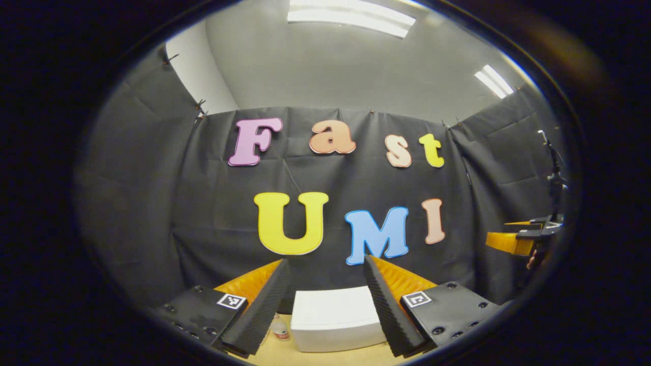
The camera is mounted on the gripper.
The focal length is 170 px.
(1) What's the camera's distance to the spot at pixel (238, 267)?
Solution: It's 59.8 cm away.
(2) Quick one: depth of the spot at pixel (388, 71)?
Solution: Somewhere near 151.6 cm.
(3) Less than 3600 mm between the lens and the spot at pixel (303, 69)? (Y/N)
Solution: Y
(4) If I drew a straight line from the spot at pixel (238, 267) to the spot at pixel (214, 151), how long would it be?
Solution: Best guess: 72.6 cm.
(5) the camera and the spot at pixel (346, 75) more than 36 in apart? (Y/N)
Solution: Y
